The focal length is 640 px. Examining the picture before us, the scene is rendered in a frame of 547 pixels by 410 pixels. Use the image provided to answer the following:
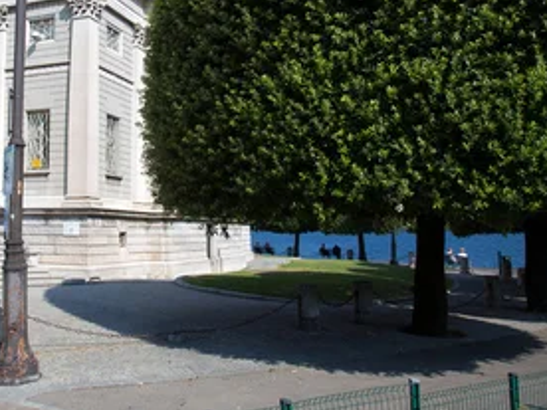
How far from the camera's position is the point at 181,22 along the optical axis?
12.9m

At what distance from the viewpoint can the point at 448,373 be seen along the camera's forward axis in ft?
39.4

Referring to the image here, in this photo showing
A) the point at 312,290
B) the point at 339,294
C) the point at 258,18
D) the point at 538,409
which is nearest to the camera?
the point at 538,409

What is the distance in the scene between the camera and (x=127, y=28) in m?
27.7

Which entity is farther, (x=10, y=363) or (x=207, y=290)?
(x=207, y=290)

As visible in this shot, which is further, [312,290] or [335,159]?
[312,290]

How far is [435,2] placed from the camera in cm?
1057

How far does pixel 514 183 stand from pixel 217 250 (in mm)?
22463

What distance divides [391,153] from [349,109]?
961 millimetres

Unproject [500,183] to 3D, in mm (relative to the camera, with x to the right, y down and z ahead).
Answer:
(3423, -371, 10403)

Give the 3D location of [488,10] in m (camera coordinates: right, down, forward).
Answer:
(3.23, -2.97, 10.01)

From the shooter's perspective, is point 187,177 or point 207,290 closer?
point 187,177

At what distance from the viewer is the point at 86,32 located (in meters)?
24.3

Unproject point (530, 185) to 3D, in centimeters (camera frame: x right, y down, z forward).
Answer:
(381, -34, 1030)

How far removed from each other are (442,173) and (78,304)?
435 inches

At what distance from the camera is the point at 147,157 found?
47.8 feet

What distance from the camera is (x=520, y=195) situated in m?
10.3

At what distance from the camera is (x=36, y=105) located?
25049 millimetres

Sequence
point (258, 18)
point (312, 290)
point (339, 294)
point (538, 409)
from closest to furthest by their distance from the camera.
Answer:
point (538, 409)
point (258, 18)
point (312, 290)
point (339, 294)

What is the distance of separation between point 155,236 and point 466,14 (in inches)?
758

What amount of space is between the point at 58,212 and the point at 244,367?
13.9m

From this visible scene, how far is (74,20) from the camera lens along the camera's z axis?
80.0 ft

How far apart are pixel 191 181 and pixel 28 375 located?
4.85m
